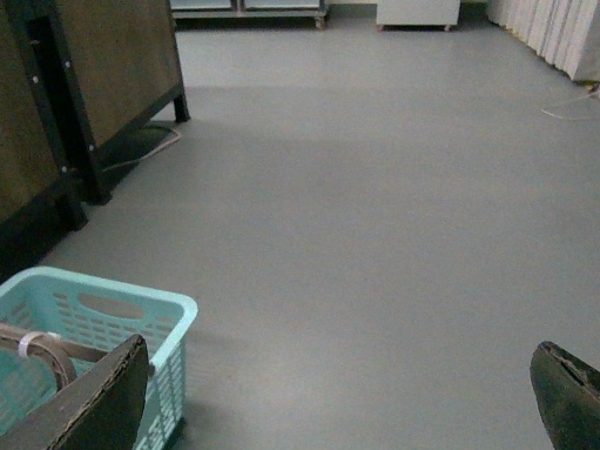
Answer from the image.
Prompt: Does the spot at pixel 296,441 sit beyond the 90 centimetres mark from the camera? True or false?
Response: false

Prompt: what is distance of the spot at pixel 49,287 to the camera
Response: 62.8 centimetres

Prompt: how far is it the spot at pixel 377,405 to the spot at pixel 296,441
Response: 13.3 centimetres

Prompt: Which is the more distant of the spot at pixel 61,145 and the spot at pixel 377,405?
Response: the spot at pixel 61,145

